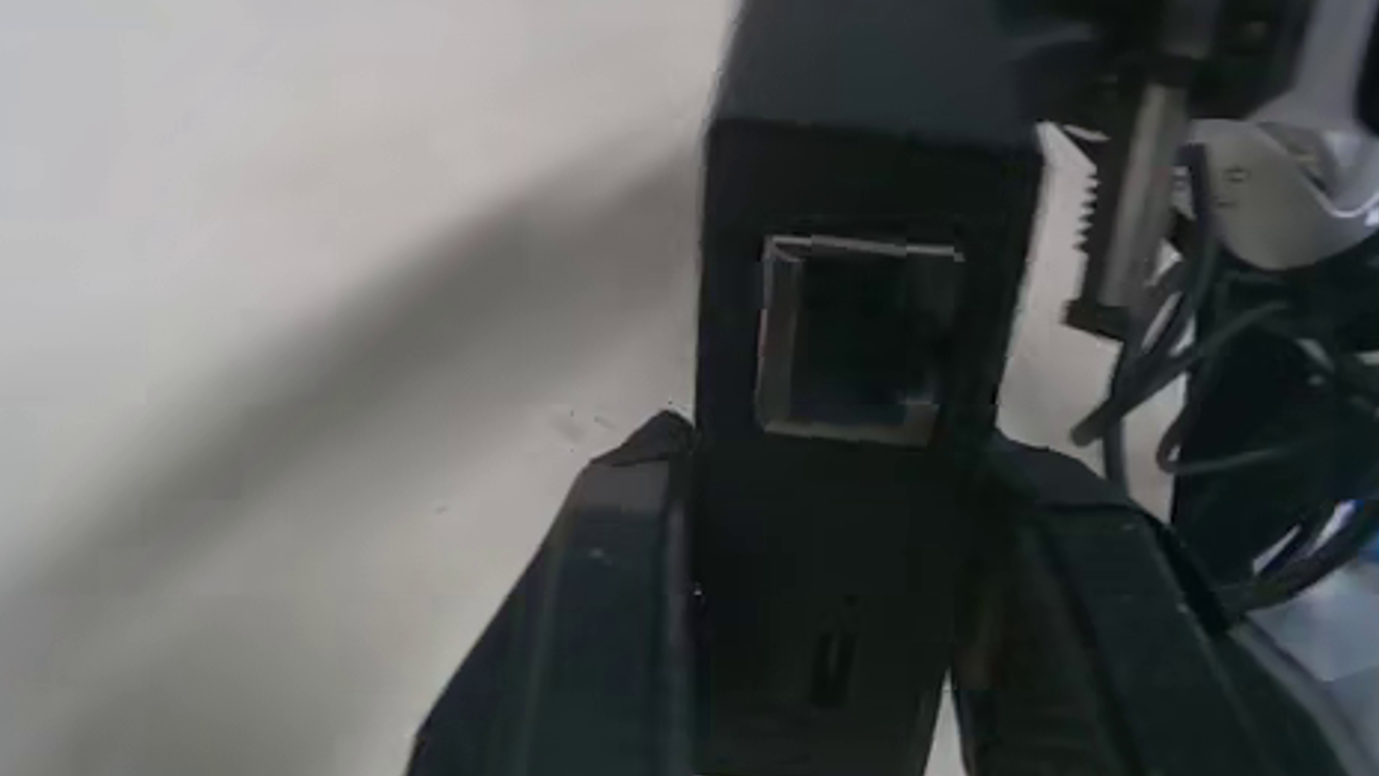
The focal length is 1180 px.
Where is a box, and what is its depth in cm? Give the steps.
Position in the image: (851, 390)
Opposite edges: (701, 348), (1004, 360)
Apparent size = sqrt((1004 - 701)^2 + (360 - 348)^2) = 303 px
True size ≈ 2.0 cm
Depth = focal length * true size / apparent size = 1180 * 2.0 / 303 = 7.8 cm
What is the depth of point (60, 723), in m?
0.147
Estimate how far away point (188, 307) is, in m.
0.198
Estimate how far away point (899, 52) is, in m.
0.082
